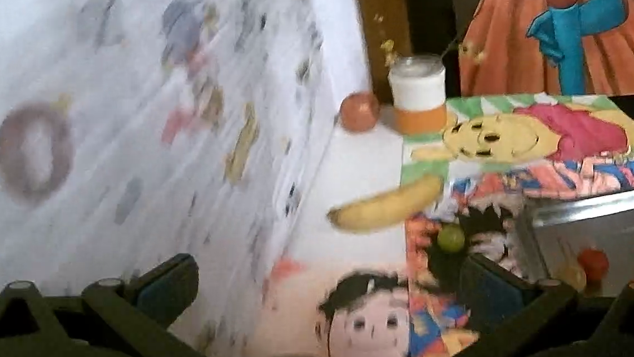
Relative to where the green grape at (452, 238) is in the frame, is the cartoon-print cloth at (548, 140) up or down?
1) up 2) down
Answer: 1
For the white-and-orange jar at (419, 101), the stationary target, which direction must the metal tray at (620, 212) be moved horizontally in the image?
1) left 2) right
Answer: 1
In the wrist camera image, does the white-and-orange jar at (419, 101) need to be moved right or left to be at the cartoon-print cloth at (548, 140)?
1) left 2) right
Answer: 2
